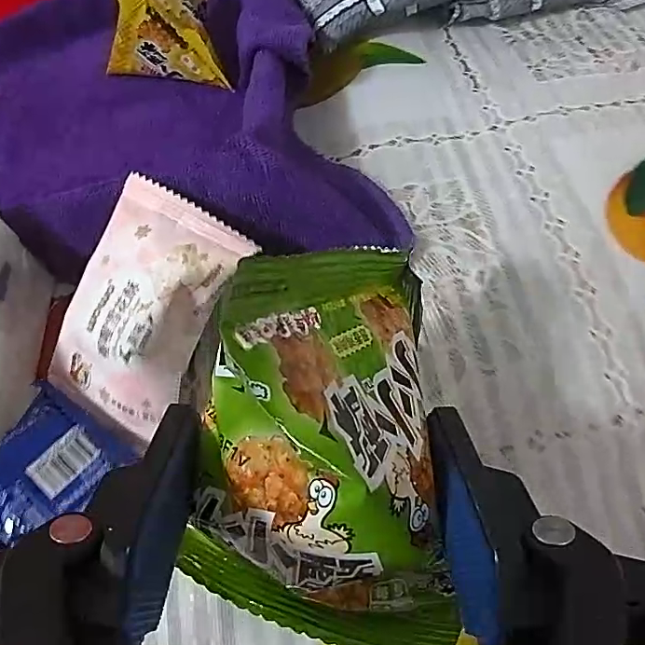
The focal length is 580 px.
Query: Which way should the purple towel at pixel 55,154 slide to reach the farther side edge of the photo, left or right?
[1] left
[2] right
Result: [2] right
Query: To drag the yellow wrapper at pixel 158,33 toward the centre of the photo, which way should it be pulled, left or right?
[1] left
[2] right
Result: [2] right
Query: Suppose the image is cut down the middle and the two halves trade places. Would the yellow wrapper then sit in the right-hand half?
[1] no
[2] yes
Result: [2] yes
